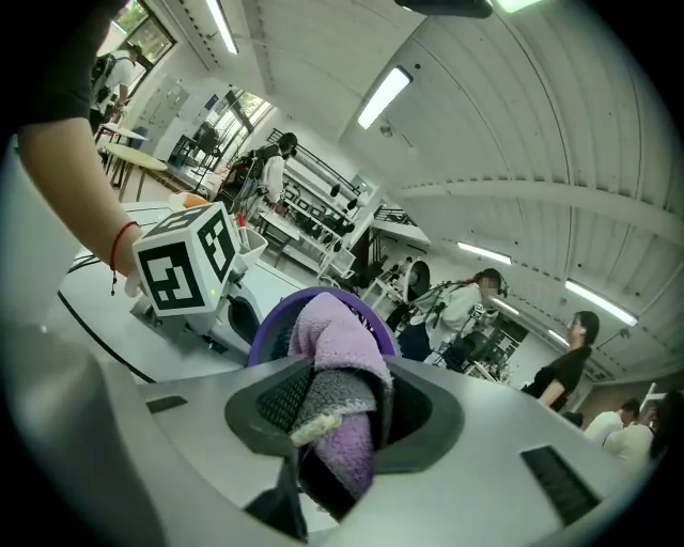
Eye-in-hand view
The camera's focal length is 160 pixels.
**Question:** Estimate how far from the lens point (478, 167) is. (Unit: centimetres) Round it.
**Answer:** ~156 centimetres

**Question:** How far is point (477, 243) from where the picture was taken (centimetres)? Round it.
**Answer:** ~316 centimetres

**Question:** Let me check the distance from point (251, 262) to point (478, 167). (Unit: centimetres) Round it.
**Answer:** ~275 centimetres

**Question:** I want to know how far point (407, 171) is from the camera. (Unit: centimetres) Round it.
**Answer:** ~282 centimetres

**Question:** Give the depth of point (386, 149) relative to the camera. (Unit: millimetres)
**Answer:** ~2569 millimetres

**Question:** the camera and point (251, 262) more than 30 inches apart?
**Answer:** No

